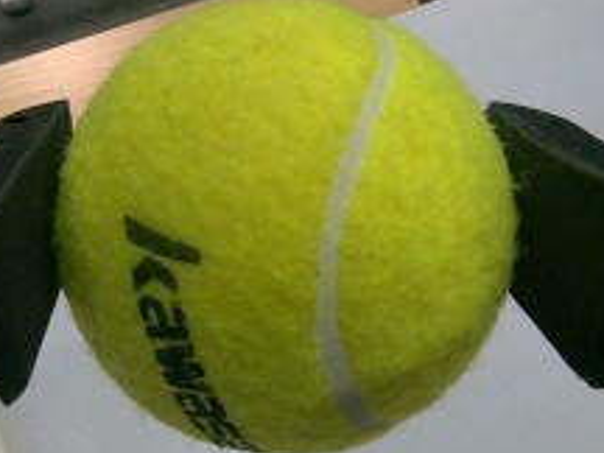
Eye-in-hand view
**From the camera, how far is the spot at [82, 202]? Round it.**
8 cm.

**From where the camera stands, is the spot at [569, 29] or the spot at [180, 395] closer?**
The spot at [180, 395].

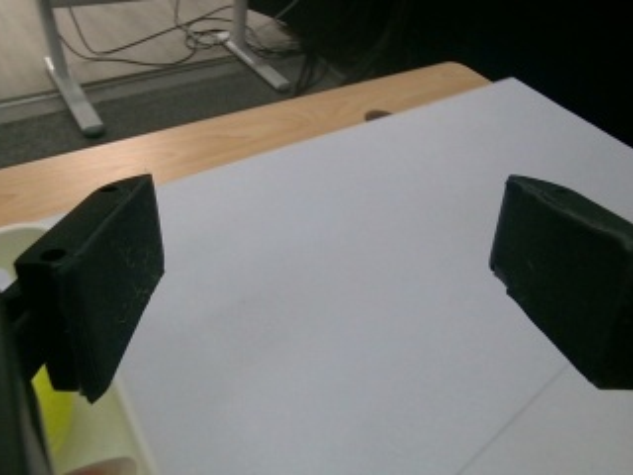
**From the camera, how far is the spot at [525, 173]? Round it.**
48 cm.

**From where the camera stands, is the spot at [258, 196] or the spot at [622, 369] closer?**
The spot at [622, 369].

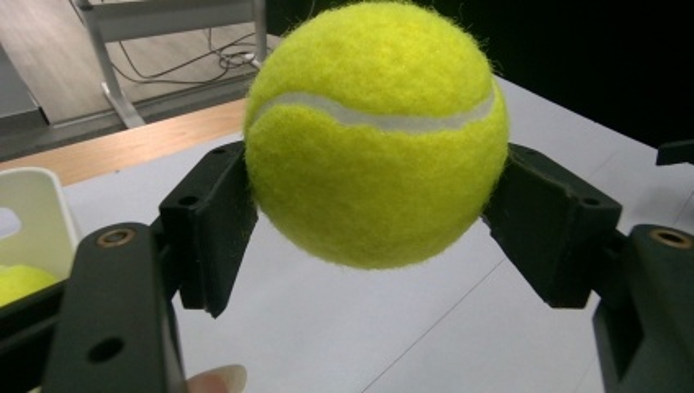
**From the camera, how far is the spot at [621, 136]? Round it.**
52 cm.

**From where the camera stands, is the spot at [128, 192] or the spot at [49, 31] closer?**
The spot at [128, 192].

